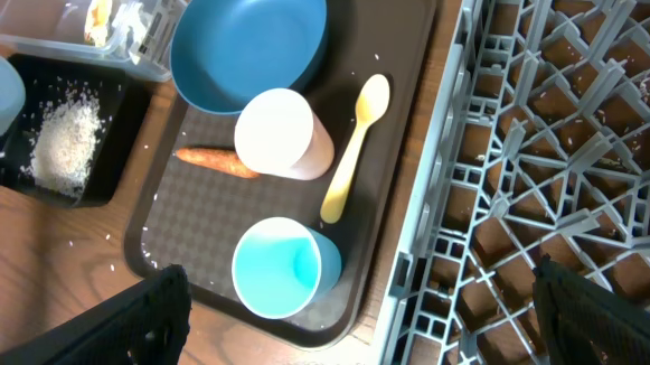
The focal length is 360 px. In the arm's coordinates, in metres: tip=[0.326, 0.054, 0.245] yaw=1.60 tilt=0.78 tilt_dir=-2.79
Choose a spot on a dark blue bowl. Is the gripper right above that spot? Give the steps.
Dark blue bowl: pixel (250, 36)
Spot straight below the gripper: (437, 280)
Offset right in the image ~ -0.215 m
Offset up in the image ~ 0.292 m
Image right, in the arm's axes = (cos(yaw), sin(yaw)) = (cos(1.60), sin(1.60)) = (-0.029, 1.000)
Image up, in the arm's axes = (-sin(yaw), cos(yaw)) = (-1.000, -0.029)
Move = offset right * image right + offset up * image up = -0.215 * (-0.029, 1.000) + 0.292 * (-1.000, -0.029) = (-0.286, -0.223) m
Target = tip + move = (0.326, 0.054) + (-0.286, -0.223) = (0.040, -0.169) m
Distance to move = sqrt((-0.286)**2 + (-0.223)**2) = 0.363 m
Lined up (within 0.02 m)? 0.363 >= 0.02, so no
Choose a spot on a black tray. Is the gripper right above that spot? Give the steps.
Black tray: pixel (199, 204)
Spot straight below the gripper: (437, 280)
Offset right in the image ~ -0.266 m
Offset up in the image ~ 0.081 m
Image right, in the arm's axes = (cos(yaw), sin(yaw)) = (cos(1.60), sin(1.60)) = (-0.029, 1.000)
Image up, in the arm's axes = (-sin(yaw), cos(yaw)) = (-1.000, -0.029)
Move = offset right * image right + offset up * image up = -0.266 * (-0.029, 1.000) + 0.081 * (-1.000, -0.029) = (-0.073, -0.268) m
Target = tip + move = (0.326, 0.054) + (-0.073, -0.268) = (0.253, -0.214) m
Distance to move = sqrt((-0.073)**2 + (-0.268)**2) = 0.278 m
Lined up (within 0.02 m)? 0.278 >= 0.02, so no
